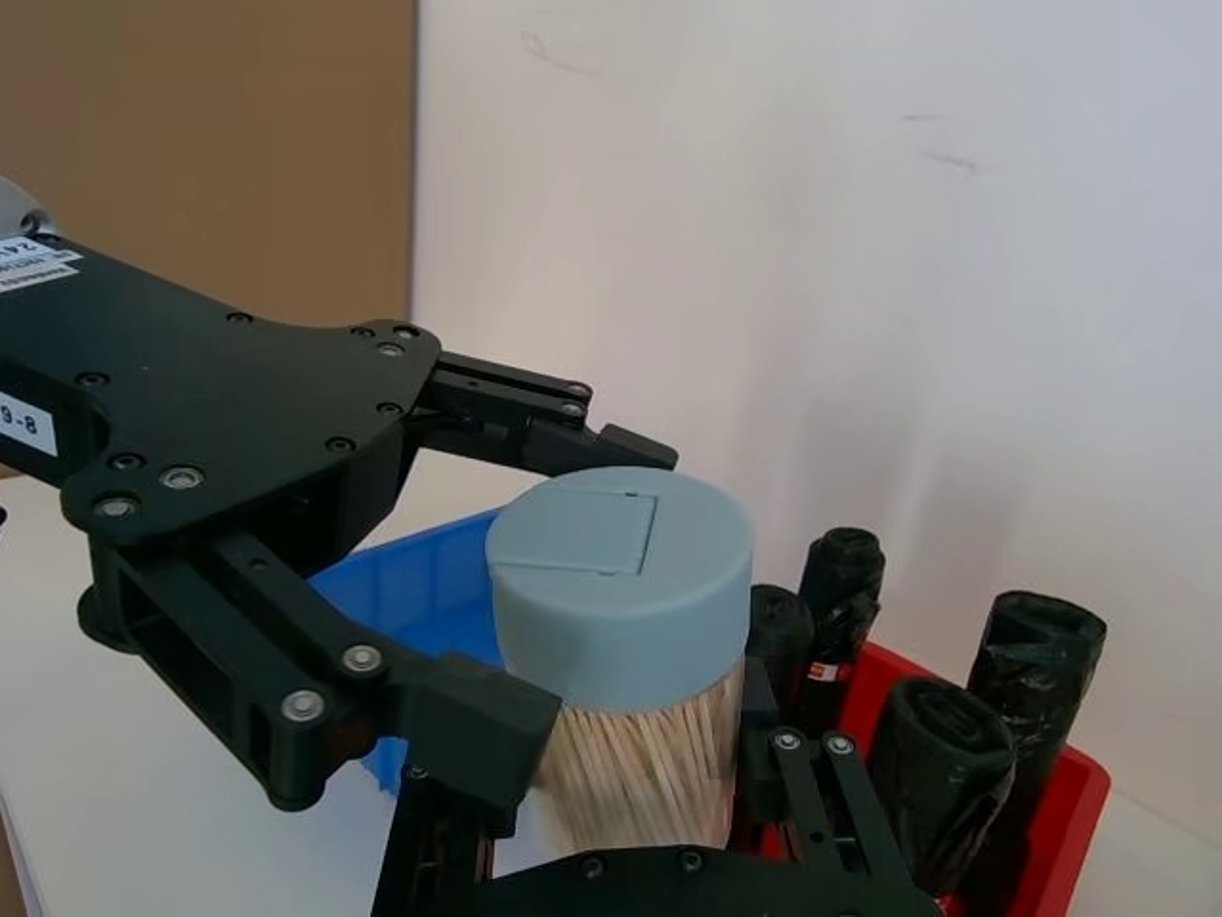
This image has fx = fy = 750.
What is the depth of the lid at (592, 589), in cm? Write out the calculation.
Physical span ≈ 4.4 cm
Opposite edges: (493, 589), (749, 589)
Span in pixels = 749 − 493 = 256 px
Depth = focal length × physical span ÷ span in pixels = 750 × 4.4 ÷ 256 = 12.9 cm
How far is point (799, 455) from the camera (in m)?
0.581
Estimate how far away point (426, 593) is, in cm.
52.7
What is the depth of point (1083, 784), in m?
0.376
